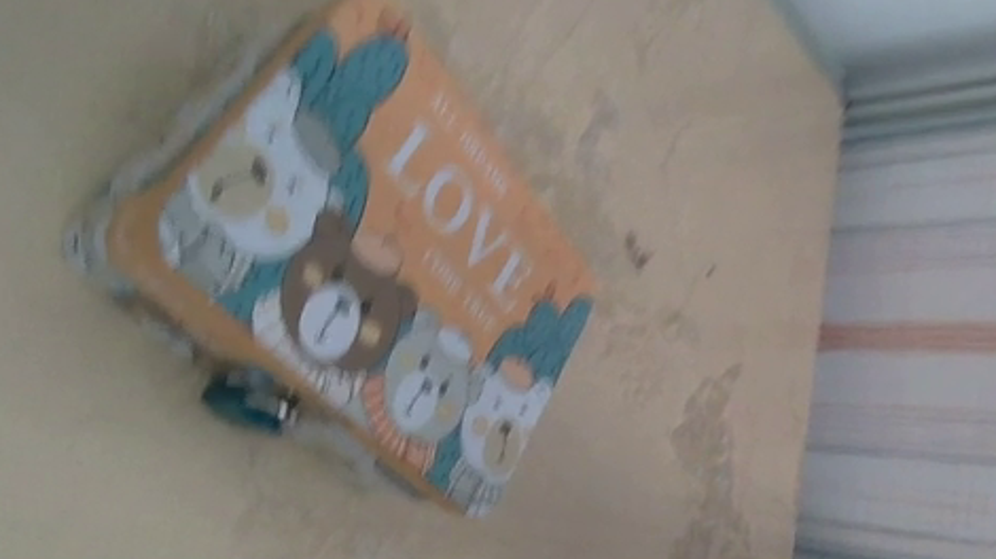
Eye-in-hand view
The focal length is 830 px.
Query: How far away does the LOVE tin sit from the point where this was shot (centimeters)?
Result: Depth: 29.3 cm.
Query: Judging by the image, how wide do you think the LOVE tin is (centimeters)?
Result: The LOVE tin: about 17.9 cm.
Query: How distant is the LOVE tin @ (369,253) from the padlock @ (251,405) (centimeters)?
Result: Best guess: 7.3 cm.
